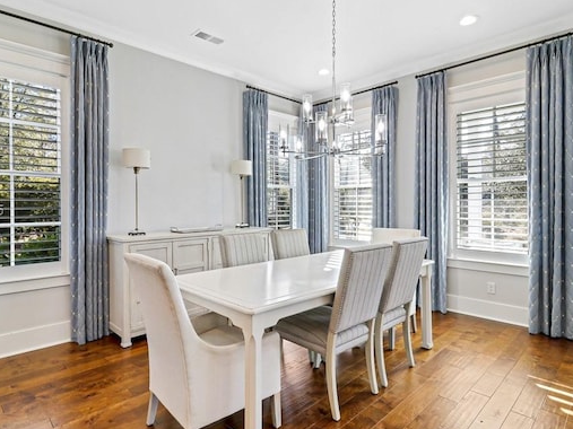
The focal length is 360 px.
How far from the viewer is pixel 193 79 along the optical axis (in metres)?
4.20

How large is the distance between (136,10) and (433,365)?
12.8 feet

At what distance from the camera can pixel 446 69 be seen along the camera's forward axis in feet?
13.7

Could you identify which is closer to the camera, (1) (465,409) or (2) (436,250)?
(1) (465,409)

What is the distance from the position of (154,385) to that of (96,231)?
1862 millimetres

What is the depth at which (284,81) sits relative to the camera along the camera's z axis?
5.05 meters

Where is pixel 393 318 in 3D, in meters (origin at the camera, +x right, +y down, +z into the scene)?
(0.79, 0.77, 2.67)

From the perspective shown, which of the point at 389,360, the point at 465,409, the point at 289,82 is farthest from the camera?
the point at 289,82

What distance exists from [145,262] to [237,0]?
2447mm

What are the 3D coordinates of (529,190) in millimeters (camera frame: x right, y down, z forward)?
(2385, -240, 3582)

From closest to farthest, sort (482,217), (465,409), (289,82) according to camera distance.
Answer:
(465,409)
(482,217)
(289,82)

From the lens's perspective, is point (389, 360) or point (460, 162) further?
point (460, 162)

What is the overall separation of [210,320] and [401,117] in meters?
3.64

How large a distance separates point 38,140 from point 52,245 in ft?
3.10

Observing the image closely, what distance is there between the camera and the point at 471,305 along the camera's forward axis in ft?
13.5

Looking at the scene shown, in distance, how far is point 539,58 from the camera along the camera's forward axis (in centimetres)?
353

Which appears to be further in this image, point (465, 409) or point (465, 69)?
point (465, 69)

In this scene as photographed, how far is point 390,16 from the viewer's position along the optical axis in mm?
3285

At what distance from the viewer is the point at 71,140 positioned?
3181mm

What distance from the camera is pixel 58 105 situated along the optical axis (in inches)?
127

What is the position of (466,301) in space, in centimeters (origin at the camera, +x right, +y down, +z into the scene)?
(205, 100, 415)

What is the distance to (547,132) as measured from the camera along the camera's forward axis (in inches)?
136

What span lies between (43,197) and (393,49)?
3.85 m
